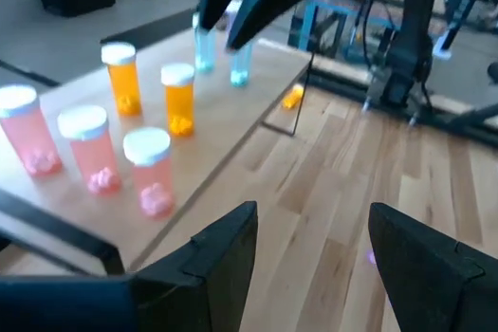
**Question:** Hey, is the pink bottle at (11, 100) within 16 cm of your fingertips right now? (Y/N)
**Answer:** N

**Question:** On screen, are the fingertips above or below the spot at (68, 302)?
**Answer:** above

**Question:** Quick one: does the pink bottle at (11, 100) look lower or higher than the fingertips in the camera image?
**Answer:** higher

